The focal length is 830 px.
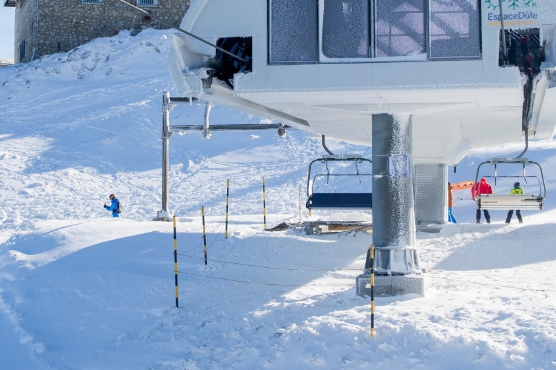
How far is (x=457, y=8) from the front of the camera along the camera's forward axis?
11.2 metres

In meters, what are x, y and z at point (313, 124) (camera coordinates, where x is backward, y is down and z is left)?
(-16.45, -1.22, -0.70)

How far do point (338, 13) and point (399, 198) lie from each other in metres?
3.03

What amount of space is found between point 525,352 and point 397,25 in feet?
15.0

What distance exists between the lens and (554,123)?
52.2 feet

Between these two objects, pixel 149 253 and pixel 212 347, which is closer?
pixel 212 347

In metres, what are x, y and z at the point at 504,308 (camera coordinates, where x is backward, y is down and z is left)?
(-10.81, 1.54, -2.86)

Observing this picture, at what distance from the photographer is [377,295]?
39.6 ft

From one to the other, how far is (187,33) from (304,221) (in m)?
10.2

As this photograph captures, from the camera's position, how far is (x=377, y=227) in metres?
12.6

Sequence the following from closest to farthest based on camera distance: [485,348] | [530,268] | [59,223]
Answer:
[485,348]
[530,268]
[59,223]

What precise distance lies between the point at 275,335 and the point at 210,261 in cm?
444

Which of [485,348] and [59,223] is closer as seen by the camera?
[485,348]

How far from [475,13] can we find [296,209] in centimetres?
1390

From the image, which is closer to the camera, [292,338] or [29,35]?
[292,338]

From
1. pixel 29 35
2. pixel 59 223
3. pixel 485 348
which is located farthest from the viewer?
pixel 29 35

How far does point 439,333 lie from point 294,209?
14877mm

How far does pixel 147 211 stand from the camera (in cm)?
2529

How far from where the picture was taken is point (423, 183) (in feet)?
67.1

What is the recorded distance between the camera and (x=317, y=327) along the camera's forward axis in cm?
1042

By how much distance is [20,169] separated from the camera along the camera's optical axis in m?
28.6

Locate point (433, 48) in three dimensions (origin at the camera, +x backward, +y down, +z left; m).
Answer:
(-11.32, -1.89, -2.14)

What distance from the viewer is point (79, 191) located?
26902 mm
